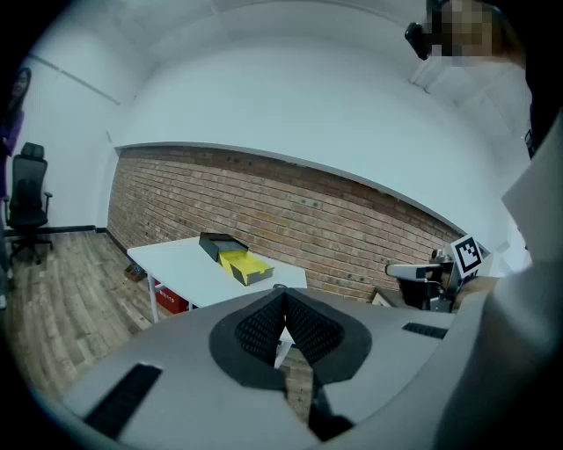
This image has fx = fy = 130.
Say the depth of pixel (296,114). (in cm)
72.6 centimeters
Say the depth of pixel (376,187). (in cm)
76.3 centimeters
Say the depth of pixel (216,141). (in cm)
78.5 centimeters
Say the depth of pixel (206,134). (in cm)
79.1 centimeters
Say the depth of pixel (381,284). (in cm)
84.4 centimeters
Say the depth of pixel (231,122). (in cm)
76.9 centimeters
